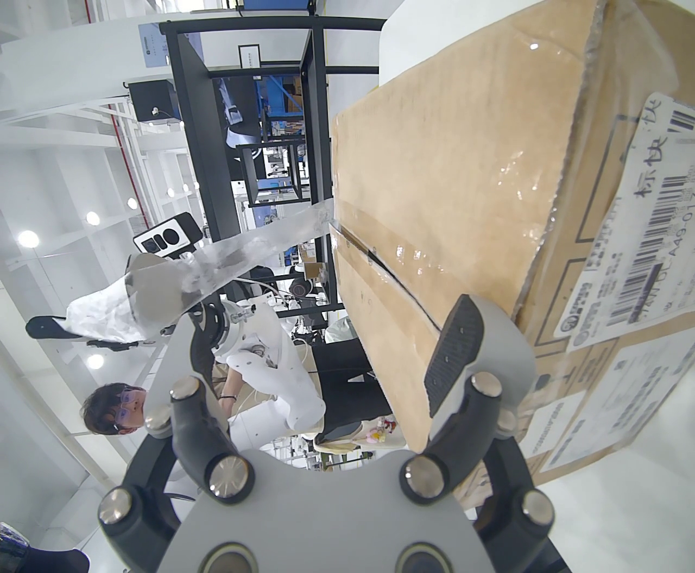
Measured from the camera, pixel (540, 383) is 10.8 cm away.
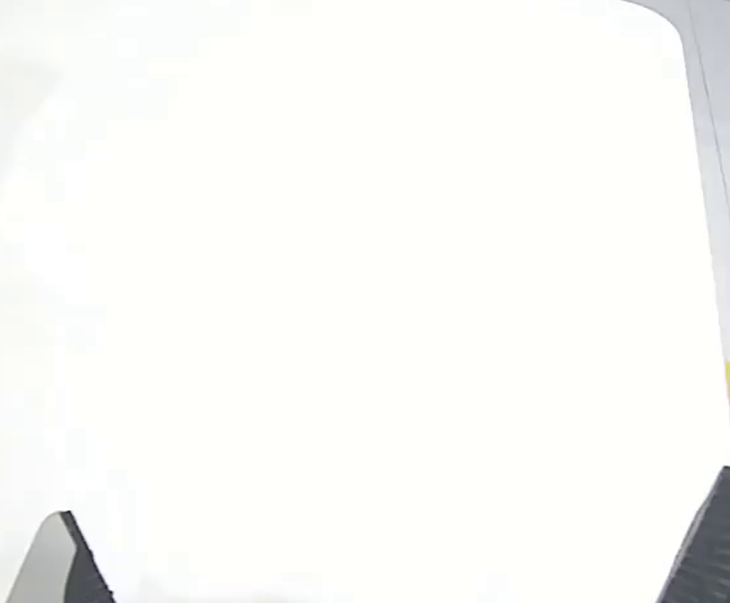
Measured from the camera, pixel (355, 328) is 24.3 cm away.
